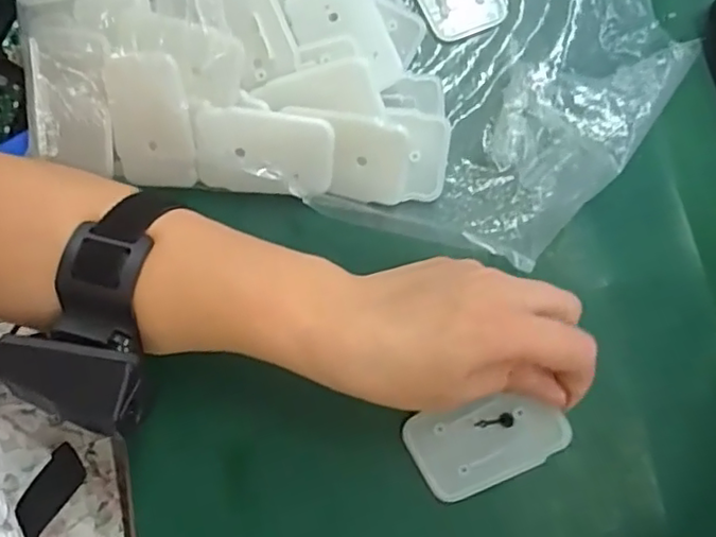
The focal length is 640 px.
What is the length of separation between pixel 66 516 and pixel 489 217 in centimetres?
26.3

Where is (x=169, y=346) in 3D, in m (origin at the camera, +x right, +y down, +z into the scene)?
(-0.087, 0.036, 0.294)

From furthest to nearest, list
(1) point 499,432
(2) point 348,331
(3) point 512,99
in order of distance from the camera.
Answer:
(3) point 512,99 > (1) point 499,432 > (2) point 348,331

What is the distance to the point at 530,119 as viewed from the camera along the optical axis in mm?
333

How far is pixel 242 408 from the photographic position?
0.323 meters

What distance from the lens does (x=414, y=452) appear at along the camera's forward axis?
1.031ft

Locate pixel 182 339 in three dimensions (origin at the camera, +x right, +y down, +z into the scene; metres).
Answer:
(-0.080, 0.032, 0.290)

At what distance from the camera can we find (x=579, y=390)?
0.284 m

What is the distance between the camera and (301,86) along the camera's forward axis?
1.027 feet

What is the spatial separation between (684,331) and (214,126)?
0.820 feet

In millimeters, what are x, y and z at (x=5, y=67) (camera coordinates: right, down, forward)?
(-261, -149, 454)

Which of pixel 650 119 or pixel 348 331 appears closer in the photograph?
pixel 348 331

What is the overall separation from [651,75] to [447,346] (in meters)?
0.181

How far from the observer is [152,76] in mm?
304

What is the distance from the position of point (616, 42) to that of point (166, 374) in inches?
11.42

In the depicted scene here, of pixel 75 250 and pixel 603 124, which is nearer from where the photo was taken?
pixel 75 250

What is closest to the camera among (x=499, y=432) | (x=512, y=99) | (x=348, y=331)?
(x=348, y=331)

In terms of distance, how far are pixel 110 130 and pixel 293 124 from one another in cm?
9.7

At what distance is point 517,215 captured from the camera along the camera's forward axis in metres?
0.320

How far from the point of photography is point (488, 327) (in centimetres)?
25.8

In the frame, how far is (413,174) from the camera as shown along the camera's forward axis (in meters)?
0.325

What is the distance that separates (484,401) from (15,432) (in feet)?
0.828
